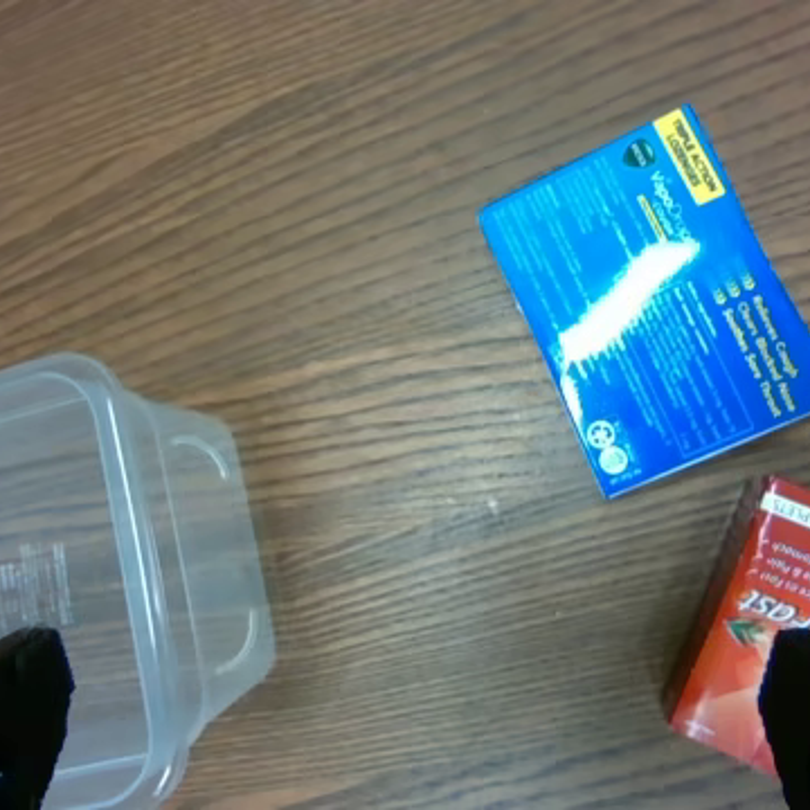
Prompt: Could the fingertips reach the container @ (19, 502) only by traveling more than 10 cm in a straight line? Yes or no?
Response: yes

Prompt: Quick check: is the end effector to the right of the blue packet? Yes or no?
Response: no

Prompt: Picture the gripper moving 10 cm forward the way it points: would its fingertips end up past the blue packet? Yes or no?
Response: no

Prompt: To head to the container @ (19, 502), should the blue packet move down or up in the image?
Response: down

